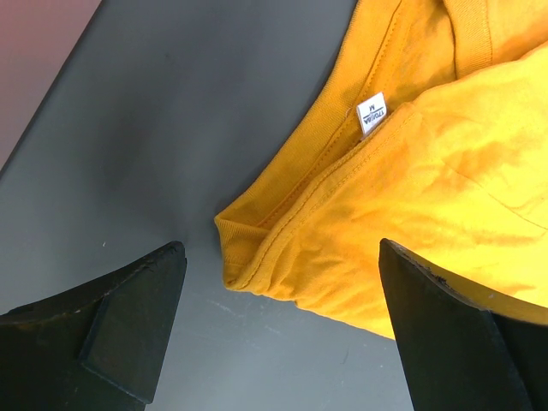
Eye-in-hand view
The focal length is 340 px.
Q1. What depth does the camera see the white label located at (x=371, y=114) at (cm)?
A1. 15.8 cm

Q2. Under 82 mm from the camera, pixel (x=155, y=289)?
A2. No

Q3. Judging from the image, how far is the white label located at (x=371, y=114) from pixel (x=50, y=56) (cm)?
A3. 13.5 cm

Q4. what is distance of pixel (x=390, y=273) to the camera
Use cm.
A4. 13.3 cm

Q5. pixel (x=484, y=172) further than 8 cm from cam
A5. Yes

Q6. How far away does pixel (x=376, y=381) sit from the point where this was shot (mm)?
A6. 214 mm

